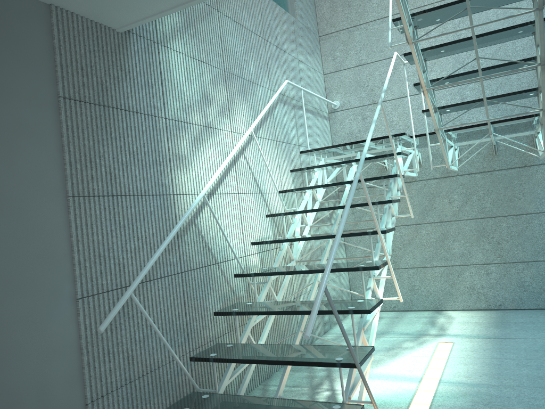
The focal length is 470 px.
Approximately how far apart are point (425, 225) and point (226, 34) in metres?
2.53

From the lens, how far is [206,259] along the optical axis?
2.64m

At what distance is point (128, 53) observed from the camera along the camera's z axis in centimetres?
228

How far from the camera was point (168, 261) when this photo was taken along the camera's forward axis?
2.35 metres

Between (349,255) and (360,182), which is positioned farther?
(349,255)

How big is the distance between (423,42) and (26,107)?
145 inches

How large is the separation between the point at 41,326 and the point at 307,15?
12.7 ft

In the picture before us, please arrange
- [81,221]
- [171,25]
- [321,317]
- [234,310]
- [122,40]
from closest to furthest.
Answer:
1. [81,221]
2. [122,40]
3. [234,310]
4. [171,25]
5. [321,317]

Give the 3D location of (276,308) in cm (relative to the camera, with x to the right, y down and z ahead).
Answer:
(2, 60, 236)

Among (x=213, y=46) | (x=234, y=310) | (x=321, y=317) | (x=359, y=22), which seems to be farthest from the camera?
(x=359, y=22)

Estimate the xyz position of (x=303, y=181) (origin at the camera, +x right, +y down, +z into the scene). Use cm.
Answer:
(26, -5, 401)

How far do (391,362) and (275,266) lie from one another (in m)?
1.04

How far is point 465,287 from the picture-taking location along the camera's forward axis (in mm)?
4242

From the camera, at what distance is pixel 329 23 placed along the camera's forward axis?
483 cm

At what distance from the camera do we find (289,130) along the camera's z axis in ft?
12.8

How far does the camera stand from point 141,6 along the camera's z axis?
203 centimetres

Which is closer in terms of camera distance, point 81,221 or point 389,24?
point 81,221

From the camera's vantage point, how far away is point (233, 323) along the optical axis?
9.14 ft

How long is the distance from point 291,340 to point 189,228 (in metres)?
1.39

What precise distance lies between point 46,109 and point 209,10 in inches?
59.6

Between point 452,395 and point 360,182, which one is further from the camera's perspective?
point 360,182

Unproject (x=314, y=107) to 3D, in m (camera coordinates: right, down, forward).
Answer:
(0.40, -0.77, 4.50)

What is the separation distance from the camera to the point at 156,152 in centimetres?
237
